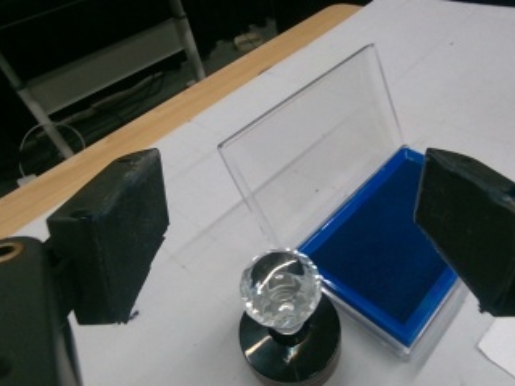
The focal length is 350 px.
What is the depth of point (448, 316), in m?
0.193
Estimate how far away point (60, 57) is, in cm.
136.1
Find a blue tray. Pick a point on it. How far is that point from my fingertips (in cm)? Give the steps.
Where the fingertips would meet: at (289, 178), depth ≈ 10.8 cm
Blue tray: at (388, 275), depth ≈ 20.0 cm
Forward = object depth - fingertip depth = 20.0 - 10.8 = 9.2 cm
Right of the fingertips ≈ 6.1 cm
Down from the fingertips ≈ 5.2 cm
Total distance = √(forward² + right² + down²) = √(9.2² + 6.1² + 5.2²) = 12.2 cm
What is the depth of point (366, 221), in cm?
23.0
